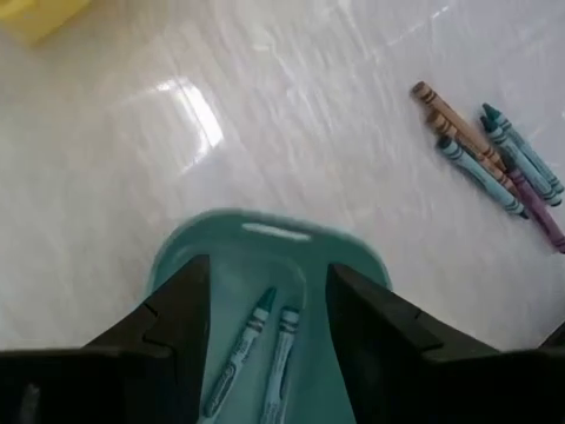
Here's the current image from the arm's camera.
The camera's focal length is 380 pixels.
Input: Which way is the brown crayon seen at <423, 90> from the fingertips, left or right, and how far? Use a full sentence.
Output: With respect to the gripper tips, the lateral displacement of the brown crayon seen at <423, 90> is 112 millimetres right.
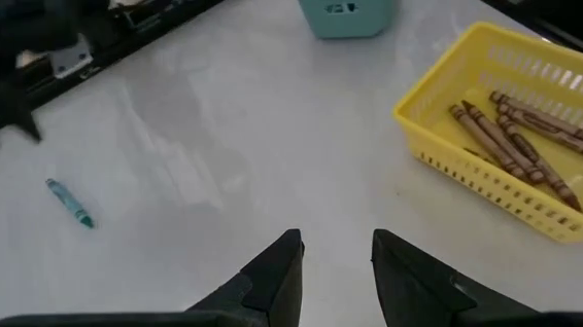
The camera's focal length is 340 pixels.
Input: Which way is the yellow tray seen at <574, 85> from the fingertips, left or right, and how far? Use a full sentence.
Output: With respect to the gripper tips, the lateral displacement of the yellow tray seen at <574, 85> is 181 millimetres right.
